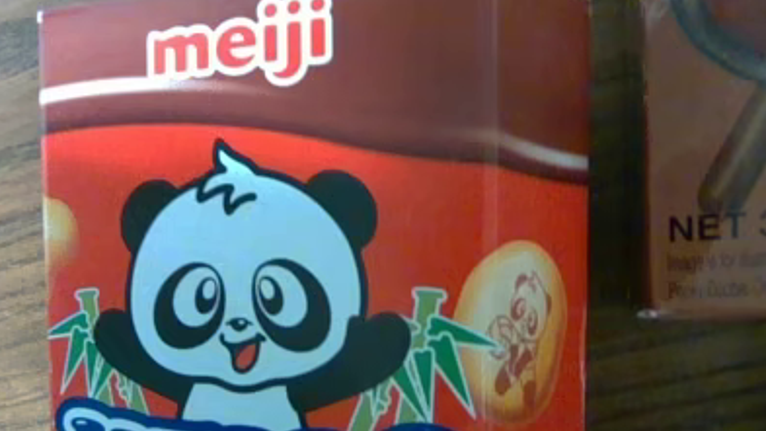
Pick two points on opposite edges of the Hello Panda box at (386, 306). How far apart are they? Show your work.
Physical size ≈ 6.9 cm
Edge pixels: (49, 306), (583, 306)
Size in the image = 583 - 49 = 534 px
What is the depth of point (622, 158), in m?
0.100
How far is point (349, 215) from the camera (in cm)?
7.2
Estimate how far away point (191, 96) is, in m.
0.076
